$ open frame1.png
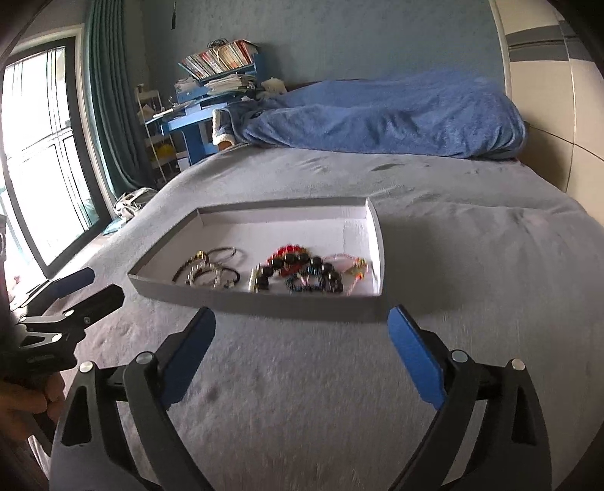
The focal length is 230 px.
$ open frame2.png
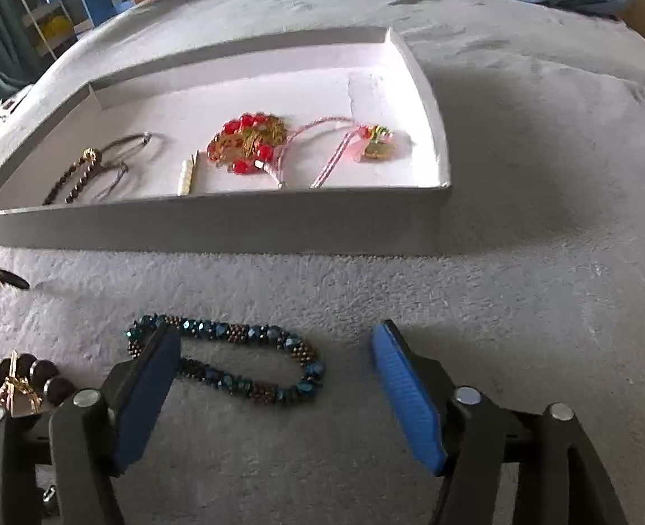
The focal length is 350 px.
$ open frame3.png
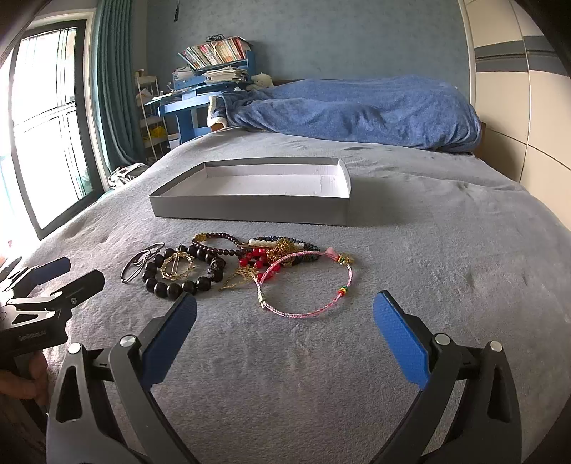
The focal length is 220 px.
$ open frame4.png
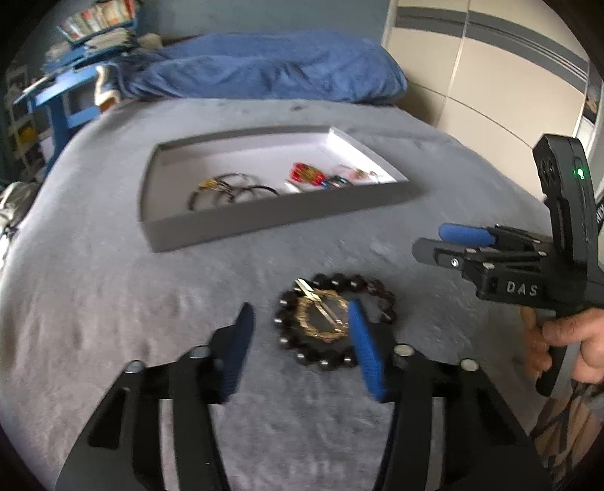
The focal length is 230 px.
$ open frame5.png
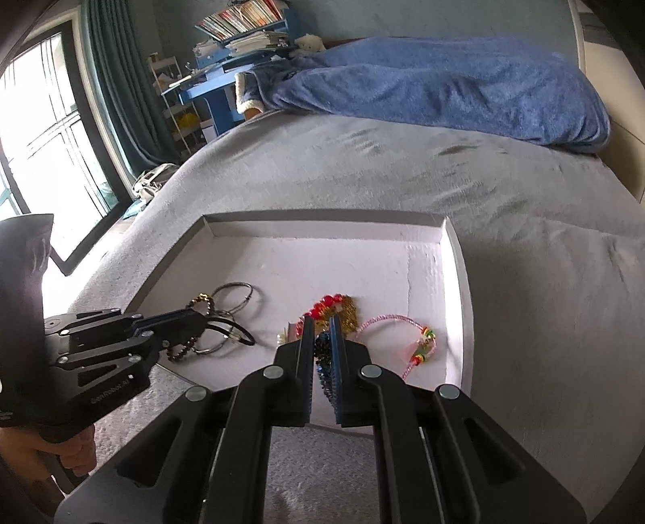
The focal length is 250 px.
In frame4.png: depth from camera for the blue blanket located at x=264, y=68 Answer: It's about 71.6 cm away.
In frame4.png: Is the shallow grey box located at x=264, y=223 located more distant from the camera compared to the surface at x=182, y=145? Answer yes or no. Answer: no
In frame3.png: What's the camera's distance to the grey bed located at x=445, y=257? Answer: I'd estimate 19.4 cm.
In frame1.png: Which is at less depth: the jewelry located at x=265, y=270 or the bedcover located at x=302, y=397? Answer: That would be the bedcover.
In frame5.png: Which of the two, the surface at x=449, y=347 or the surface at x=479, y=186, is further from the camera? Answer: The surface at x=479, y=186, I'd say.
